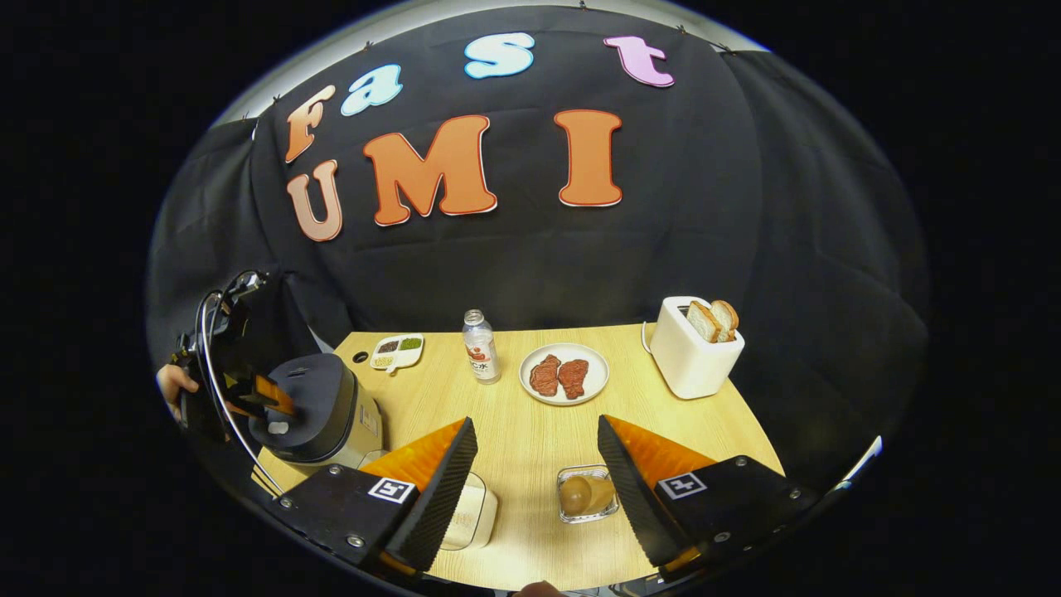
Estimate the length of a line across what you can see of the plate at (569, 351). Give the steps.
Real span ≈ 20.4 cm
Opposite edges: (519, 374), (608, 374)
Apparent span = 608 − 519 = 89 px
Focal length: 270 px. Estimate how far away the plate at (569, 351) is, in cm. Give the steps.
Depth = focal length × real span ÷ apparent span = 270 × 20.4 ÷ 89 = 61.9 cm
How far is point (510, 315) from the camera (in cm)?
79.6
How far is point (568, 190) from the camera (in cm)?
59.8
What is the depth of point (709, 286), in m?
0.70
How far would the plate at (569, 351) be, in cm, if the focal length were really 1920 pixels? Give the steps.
Depth = focal length × real span ÷ apparent span = 1920 × 20.4 ÷ 89 = 440.1 cm
